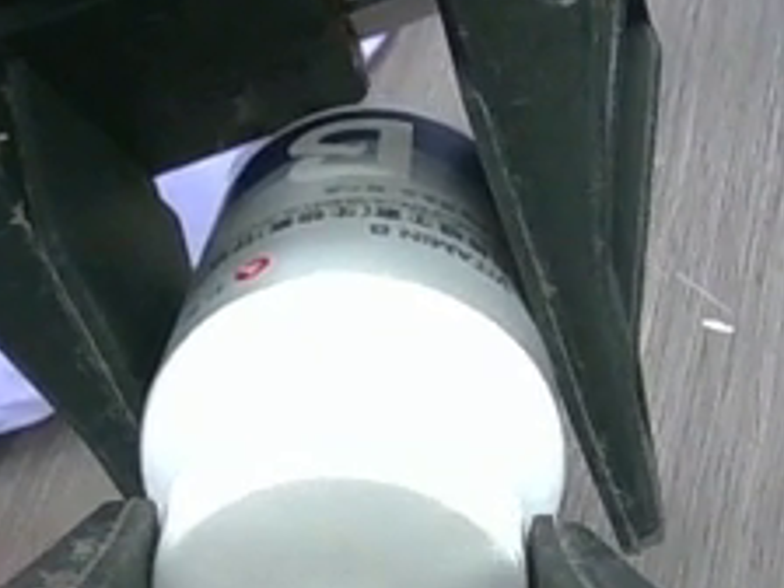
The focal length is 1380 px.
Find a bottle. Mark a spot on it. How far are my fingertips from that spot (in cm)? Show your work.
Where the fingertips would meet: at (337, 540), depth: about 14.9 cm
Bottle: at (351, 439), depth: about 13.5 cm
Forward = object depth - fingertip depth = 13.5 - 14.9 = -1.4 cm
Right of the fingertips: about 0.2 cm
Down from the fingertips: about -1.2 cm
Distance = sqrt(forward^2 + right^2 + down^2) = sqrt((-1.4)^2 + 0.2^2 + (-1.2)^2) = 1.9 cm
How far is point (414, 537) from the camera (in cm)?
13.6
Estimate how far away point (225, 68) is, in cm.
19.3
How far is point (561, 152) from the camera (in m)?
0.156
